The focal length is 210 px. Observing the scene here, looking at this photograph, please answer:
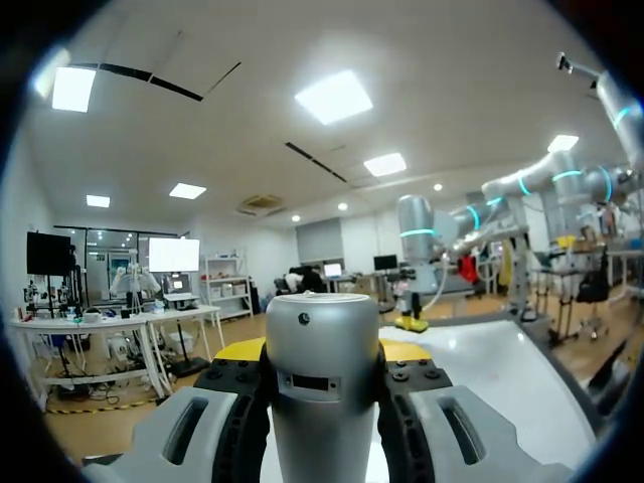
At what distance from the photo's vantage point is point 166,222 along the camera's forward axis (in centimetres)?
434.7

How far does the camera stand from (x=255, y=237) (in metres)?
5.463

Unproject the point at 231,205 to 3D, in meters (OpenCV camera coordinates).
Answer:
(-2.116, -0.961, 4.353)

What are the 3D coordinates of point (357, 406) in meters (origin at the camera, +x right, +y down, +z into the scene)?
(0.012, 0.064, 0.069)

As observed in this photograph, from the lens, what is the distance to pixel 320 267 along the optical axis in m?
5.685

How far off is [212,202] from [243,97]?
9.679 feet

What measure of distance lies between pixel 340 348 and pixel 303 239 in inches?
233.79

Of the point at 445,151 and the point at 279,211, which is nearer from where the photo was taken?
the point at 445,151

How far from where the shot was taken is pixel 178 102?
128.5 cm

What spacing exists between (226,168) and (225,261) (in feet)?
8.808

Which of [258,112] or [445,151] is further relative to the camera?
[445,151]

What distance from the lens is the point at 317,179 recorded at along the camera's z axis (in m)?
3.703

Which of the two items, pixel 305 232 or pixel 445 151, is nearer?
pixel 445 151

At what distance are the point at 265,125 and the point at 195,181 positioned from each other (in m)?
1.753

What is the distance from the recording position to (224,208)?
444.8cm

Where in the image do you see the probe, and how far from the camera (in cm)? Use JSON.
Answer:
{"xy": [322, 424], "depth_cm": 6.4}

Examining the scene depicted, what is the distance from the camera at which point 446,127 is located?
2164 mm

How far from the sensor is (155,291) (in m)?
2.129
